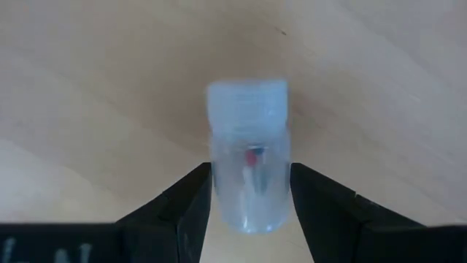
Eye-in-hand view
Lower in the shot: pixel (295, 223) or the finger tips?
Pixel (295, 223)
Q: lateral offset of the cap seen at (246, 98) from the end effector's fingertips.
Left: 0.4cm
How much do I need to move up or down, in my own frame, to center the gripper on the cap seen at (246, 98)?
Up: 3.1cm
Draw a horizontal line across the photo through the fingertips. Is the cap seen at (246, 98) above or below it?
Above
